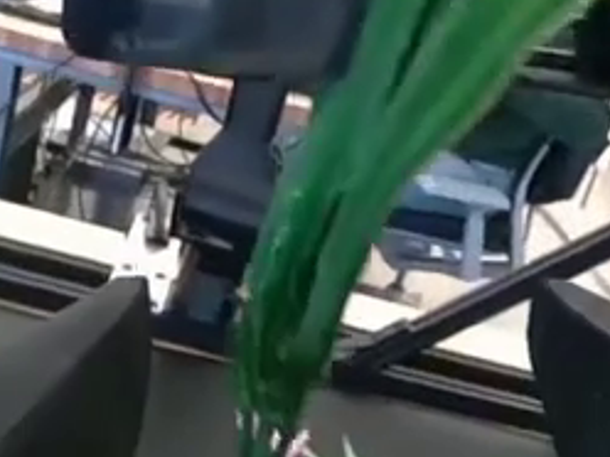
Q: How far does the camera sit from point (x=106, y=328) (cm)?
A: That's 8.6 cm.
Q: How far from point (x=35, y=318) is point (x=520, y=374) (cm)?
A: It's about 43.1 cm.
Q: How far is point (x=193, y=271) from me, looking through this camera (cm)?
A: Roughly 65.0 cm from the viewpoint.
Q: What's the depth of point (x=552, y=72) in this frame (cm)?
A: 17.1 cm or so.
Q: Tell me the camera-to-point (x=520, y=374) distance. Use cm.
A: 74.6 cm.
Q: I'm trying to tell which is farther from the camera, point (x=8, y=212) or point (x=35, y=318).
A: Point (x=8, y=212).
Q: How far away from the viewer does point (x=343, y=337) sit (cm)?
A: The depth is 71.3 cm.
